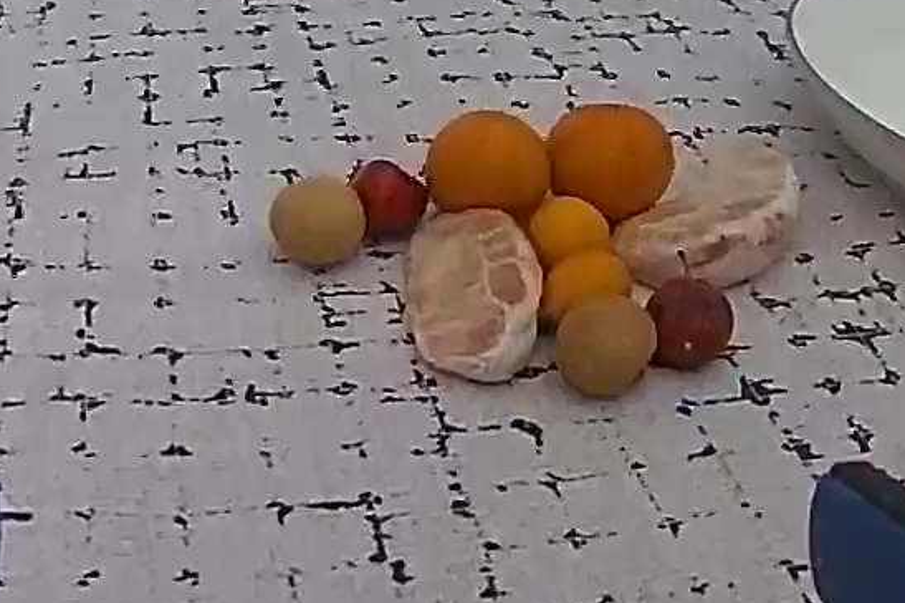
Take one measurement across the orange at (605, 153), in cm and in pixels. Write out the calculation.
Actual span ≈ 4.0 cm
Endpoints: (555, 124), (665, 188)
Apparent span = √((665 − 555)² + (188 − 124)²) = 127 px
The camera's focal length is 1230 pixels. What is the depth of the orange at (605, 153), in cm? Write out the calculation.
Depth = focal length × actual span ÷ apparent span = 1230 × 4.0 ÷ 127 = 38.7 cm
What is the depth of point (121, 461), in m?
0.285
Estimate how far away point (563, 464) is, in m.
0.296
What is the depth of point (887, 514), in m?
0.110
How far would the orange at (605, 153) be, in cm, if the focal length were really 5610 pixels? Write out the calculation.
Depth = focal length × actual span ÷ apparent span = 5610 × 4.0 ÷ 127 = 176.7 cm
